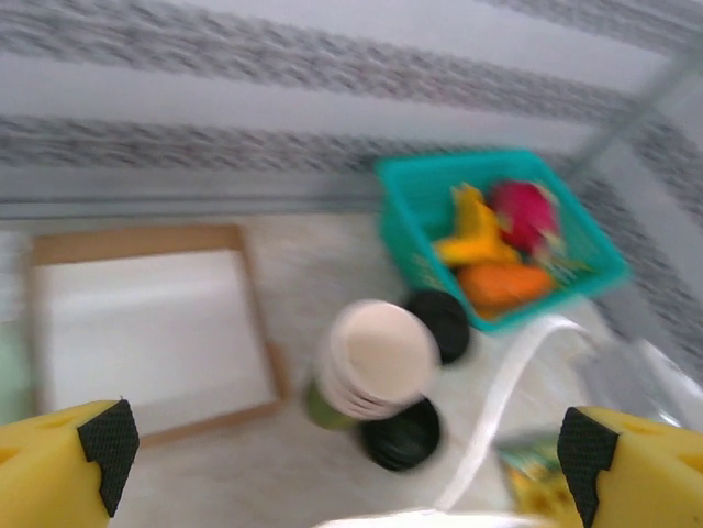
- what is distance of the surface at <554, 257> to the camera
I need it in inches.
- Around 26.8 inches.
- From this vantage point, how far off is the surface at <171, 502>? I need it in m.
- I'd estimate 0.377 metres.
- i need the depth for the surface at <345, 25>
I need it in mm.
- 445 millimetres, roughly.
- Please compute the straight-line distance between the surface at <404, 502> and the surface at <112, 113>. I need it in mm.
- About 506 millimetres, straight-line.
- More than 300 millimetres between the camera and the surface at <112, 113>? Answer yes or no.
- yes
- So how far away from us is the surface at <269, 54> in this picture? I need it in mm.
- It's 445 millimetres away.
